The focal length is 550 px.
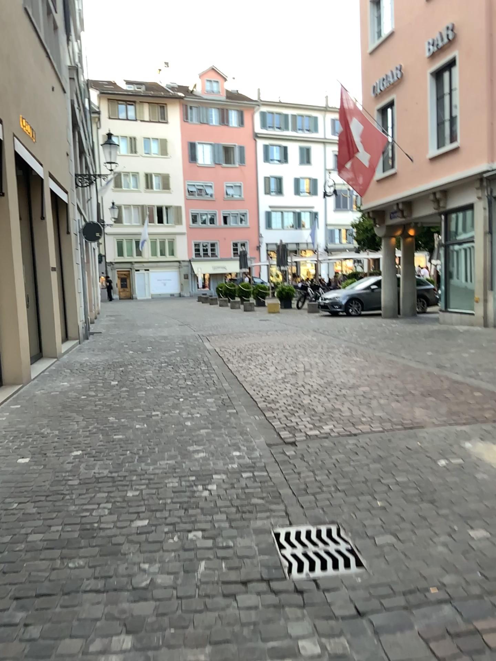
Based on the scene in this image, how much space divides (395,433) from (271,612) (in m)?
2.61

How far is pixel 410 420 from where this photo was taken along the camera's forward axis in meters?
4.85

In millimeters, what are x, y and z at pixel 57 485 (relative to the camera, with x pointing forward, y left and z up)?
(3641, 1257, -1073)

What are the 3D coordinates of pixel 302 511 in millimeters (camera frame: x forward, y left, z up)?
(3207, -322, -1095)

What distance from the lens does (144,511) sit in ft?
10.5

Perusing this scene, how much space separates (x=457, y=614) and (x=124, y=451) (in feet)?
9.27

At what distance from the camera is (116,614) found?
219 cm

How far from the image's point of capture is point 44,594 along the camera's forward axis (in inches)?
92.3

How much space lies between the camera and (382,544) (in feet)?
9.06

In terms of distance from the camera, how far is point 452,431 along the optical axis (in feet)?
14.8

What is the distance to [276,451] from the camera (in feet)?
14.1

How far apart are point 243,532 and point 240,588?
1.89 ft

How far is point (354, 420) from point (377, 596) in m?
2.68

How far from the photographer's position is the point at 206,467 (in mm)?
3975

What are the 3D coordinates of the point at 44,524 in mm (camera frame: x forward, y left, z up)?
(3033, 1118, -1107)

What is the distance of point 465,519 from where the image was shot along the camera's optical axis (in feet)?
9.70
